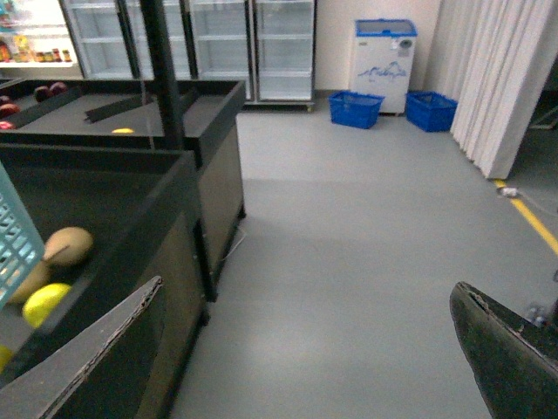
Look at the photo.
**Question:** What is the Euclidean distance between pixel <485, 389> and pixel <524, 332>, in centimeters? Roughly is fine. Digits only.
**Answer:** 2

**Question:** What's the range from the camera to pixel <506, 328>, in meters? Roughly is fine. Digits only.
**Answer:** 0.08

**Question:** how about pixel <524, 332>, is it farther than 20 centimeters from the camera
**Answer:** no

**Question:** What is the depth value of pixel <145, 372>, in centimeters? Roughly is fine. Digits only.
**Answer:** 9

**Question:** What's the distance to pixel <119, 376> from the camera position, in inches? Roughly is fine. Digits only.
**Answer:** 3

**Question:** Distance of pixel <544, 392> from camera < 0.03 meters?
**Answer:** no

